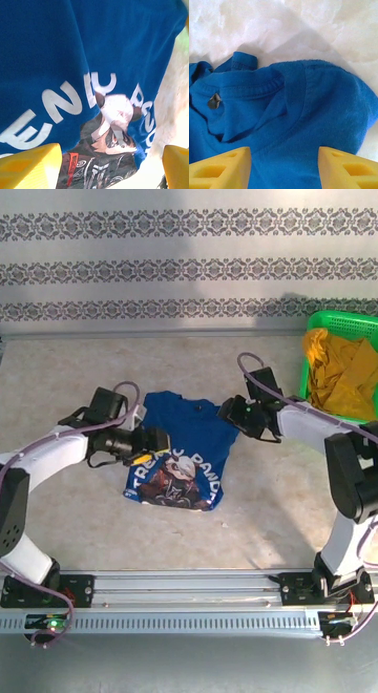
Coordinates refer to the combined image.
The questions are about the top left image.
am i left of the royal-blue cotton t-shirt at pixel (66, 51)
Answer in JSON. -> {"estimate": false}
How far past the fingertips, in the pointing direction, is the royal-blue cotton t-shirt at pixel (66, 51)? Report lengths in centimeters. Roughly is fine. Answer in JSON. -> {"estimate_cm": 5}
